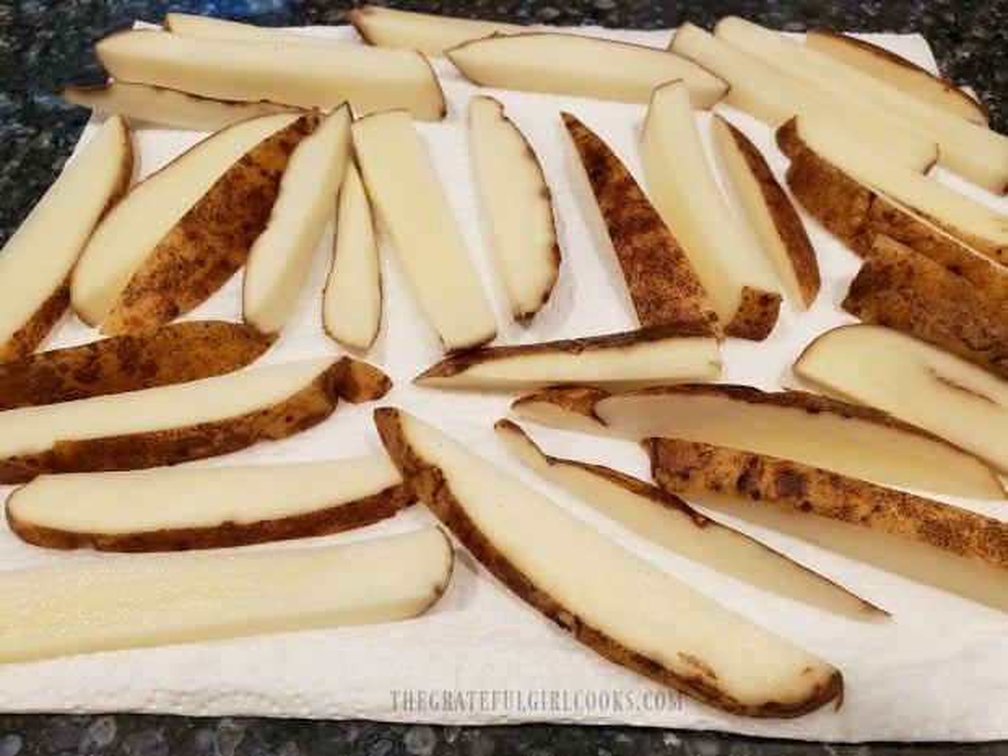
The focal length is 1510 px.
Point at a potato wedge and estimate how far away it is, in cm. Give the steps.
Position in the image: (618, 584)
Edges: (374, 415), (807, 711)
Apparent size = √((807 − 374)² + (711 − 415)²) = 525 px
Physical size ≈ 10.8 cm
Depth = focal length × physical size / apparent size = 1510 × 10.8 / 525 = 31.1 cm
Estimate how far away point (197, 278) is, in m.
0.369
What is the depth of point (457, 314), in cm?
36.5
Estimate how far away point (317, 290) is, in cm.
37.8
